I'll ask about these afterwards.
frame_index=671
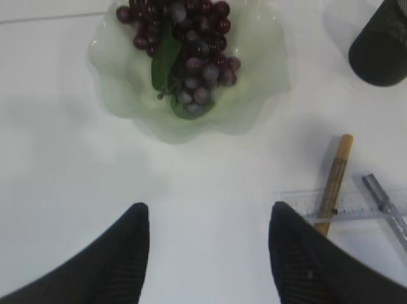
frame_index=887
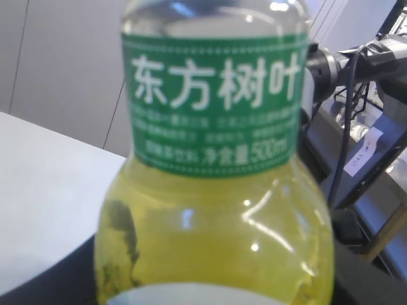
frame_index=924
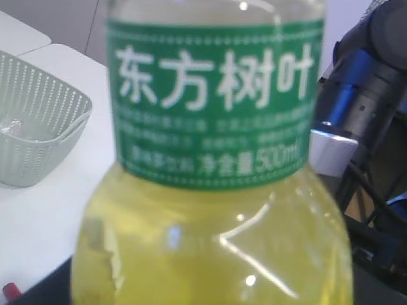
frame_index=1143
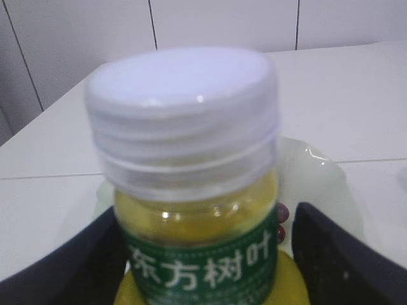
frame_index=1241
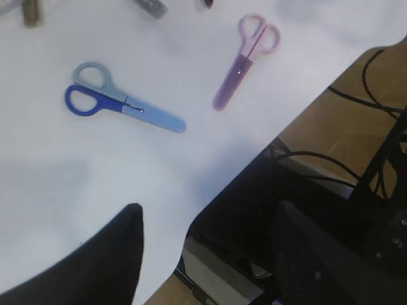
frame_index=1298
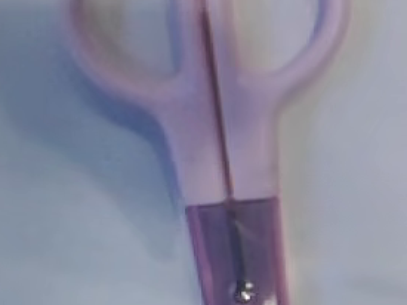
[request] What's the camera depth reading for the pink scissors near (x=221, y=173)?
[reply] 14.5 centimeters, roughly.
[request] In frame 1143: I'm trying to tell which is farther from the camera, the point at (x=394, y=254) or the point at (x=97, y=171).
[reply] The point at (x=97, y=171), by depth.
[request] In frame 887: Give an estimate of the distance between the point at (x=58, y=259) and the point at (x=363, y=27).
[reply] Roughly 159.3 centimeters.
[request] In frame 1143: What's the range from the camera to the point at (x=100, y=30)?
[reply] Close to 88.2 centimeters.
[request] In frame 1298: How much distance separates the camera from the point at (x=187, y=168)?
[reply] About 14.6 centimeters.
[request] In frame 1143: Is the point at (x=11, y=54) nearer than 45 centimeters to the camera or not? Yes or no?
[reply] no
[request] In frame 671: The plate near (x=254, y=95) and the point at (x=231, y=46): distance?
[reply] It's about 8.1 centimeters.
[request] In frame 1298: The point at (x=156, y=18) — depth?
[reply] Around 14.4 centimeters.
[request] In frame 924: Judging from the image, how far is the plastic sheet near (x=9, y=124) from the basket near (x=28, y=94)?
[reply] They're about 5.4 centimeters apart.
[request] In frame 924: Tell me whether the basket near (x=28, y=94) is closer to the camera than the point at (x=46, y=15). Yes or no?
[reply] yes
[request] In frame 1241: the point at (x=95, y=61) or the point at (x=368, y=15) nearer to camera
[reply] The point at (x=95, y=61) is closer to the camera.
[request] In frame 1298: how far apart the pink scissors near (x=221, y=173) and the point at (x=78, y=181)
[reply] It comes to 2.9 centimeters.
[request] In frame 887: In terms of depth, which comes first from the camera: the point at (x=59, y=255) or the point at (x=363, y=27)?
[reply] That's the point at (x=59, y=255).
